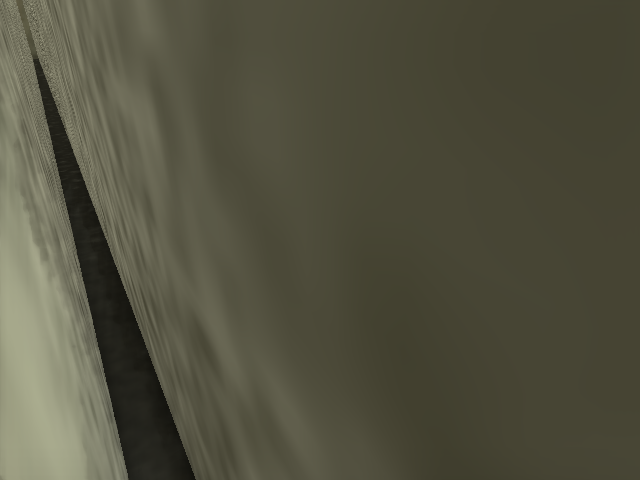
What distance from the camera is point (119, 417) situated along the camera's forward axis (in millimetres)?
1117

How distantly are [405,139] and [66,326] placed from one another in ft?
1.830

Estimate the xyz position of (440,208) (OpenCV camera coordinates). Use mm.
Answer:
(29, -7, 110)

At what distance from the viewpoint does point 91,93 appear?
0.857 metres

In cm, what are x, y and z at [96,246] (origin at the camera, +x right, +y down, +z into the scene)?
(-93.3, 2.7, 194.6)

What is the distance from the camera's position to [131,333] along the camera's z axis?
4.624 feet

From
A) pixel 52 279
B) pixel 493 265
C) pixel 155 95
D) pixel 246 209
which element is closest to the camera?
pixel 493 265

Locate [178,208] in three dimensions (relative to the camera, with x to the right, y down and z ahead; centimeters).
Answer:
(-12.0, -2.7, 39.6)

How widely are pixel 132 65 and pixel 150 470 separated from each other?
879 mm

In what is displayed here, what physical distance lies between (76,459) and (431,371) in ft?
1.053

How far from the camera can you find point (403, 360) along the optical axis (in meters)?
0.141

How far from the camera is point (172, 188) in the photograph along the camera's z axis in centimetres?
39.7

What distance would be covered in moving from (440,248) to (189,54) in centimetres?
20.4

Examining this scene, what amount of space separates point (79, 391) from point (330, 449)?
38.3 centimetres

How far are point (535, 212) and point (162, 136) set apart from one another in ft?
1.136

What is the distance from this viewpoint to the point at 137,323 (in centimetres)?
145.4

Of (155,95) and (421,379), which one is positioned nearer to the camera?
(421,379)

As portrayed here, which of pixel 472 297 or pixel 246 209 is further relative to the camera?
pixel 246 209

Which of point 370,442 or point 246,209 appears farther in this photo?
point 246,209

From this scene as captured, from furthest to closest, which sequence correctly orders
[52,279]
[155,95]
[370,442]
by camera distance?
[52,279] → [155,95] → [370,442]

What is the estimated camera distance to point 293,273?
0.202m

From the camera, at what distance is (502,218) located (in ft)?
0.311

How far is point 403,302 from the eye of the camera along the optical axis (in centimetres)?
13.4
